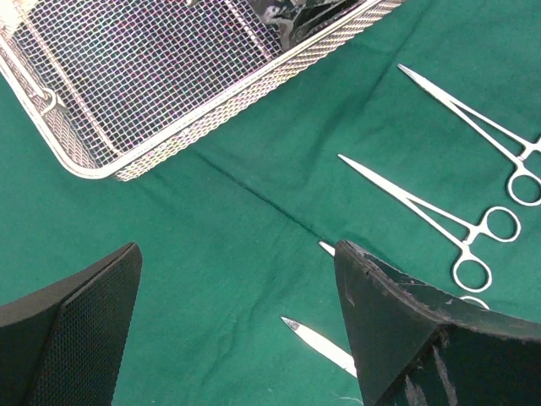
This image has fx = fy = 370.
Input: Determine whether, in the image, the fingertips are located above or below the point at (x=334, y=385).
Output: The fingertips appear above the point at (x=334, y=385) in the image.
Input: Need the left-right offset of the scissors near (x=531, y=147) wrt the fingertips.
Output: Looks like 9.6 in to the right.
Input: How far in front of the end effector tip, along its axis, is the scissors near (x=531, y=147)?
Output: Around 5.9 in to go.
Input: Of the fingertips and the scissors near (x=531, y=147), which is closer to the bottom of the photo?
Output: The fingertips are closer to the bottom edge than the scissors near (x=531, y=147).
